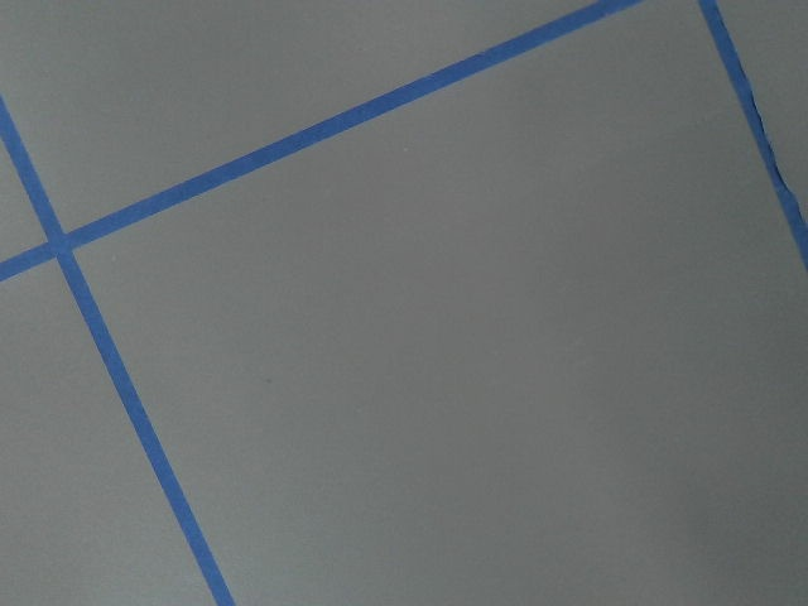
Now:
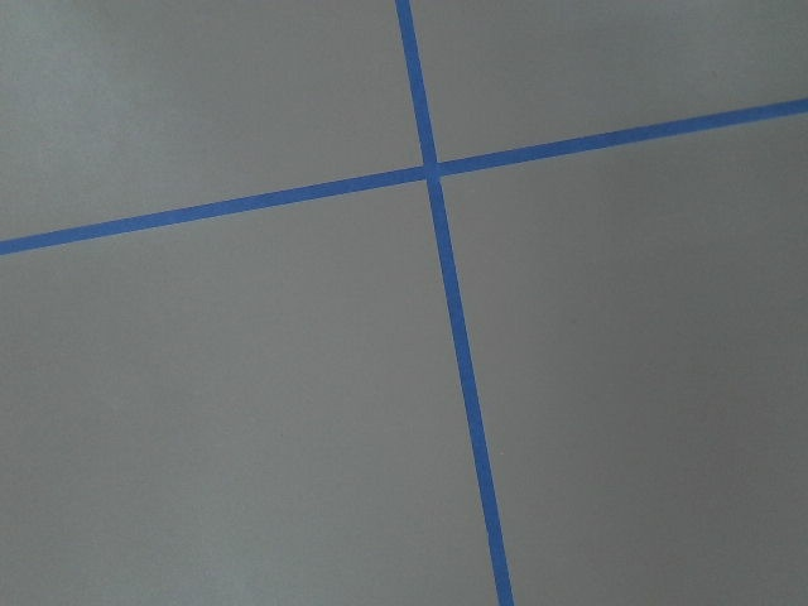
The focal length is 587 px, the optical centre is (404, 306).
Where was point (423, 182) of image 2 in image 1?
[53, 261]
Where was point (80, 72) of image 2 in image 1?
out of view
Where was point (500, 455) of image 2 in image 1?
[225, 548]
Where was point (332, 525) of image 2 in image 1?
out of view
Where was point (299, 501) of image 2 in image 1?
out of view
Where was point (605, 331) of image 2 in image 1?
[306, 383]
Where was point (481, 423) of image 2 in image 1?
[194, 519]
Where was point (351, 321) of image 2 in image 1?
[16, 442]
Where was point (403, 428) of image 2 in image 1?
[109, 546]
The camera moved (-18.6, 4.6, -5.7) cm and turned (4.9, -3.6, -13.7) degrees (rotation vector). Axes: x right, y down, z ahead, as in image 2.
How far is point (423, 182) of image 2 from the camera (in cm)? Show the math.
In image 1: (53, 261)
Lens distortion: small
With the camera's turn undone = (53, 261) rotated by (-4.9, 3.6, 13.7) degrees = (117, 237)
Disparity in x = 117 - 423 = -306 px
Pixels from centre = 117 - 404 = -287 px
Depth = (focal length * move right - pixels from centre * move ahead) / disparity = (587 * (-18.6) - (-287) * (-5.7)) / (-306) = (-10918.2 - 1635.9) / (-306) = -12554.1 / (-306) = 41.0 cm
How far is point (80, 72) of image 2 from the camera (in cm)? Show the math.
In image 1: out of view, so can't triangulate
Estimated depth: about 42.5 cm
